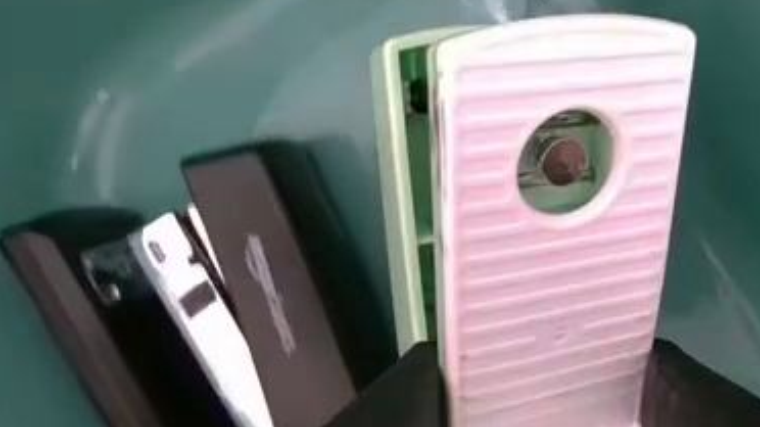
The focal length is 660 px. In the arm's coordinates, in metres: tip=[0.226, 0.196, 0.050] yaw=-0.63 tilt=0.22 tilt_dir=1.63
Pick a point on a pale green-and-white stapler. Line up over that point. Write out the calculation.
Pale green-and-white stapler: pixel (552, 223)
Spot straight below the gripper: (536, 365)
Gap right in the picture ~ 0.003 m
Gap up in the picture ~ 0.027 m
Picture right, in the arm's axes = (cos(yaw), sin(yaw)) = (cos(-0.63), sin(-0.63)) = (0.808, -0.589)
Picture up, in the arm's axes = (-sin(yaw), cos(yaw)) = (0.589, 0.808)
Move = gap right * picture right + gap up * picture up = 0.003 * (0.808, -0.589) + 0.027 * (0.589, 0.808) = (0.018, 0.020) m
Target = tip + move = (0.226, 0.196) + (0.018, 0.020) = (0.244, 0.216) m
Length of the move = sqrt(0.018**2 + 0.020**2) = 0.027 m
Lined up before moving (within 0.02 m)? 0.027 >= 0.02, so no
